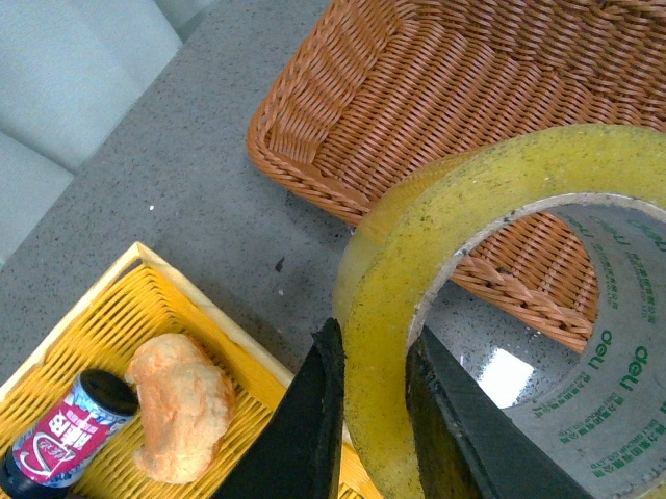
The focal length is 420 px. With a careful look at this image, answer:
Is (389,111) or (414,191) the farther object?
(389,111)

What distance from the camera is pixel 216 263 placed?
1.115 feet

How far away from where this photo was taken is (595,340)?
135 mm

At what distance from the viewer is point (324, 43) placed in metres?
0.308

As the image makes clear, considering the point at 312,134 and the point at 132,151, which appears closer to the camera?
the point at 312,134

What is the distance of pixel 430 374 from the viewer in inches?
3.09

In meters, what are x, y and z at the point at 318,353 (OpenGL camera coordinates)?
(-0.003, -0.020, -0.083)

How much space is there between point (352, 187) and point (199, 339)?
0.163 metres

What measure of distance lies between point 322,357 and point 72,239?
1.185ft

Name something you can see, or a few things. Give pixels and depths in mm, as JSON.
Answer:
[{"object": "tape", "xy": [500, 167], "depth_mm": 87}]

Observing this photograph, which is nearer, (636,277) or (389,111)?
(636,277)

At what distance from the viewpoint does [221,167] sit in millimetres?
364

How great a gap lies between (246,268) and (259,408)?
0.108m

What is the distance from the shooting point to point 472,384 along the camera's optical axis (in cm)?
7.6

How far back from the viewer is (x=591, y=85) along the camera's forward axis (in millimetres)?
327

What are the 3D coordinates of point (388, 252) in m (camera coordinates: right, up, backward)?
(0.012, 0.001, -0.088)

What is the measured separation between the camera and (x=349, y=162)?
33.6 cm

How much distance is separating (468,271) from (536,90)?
0.612 feet
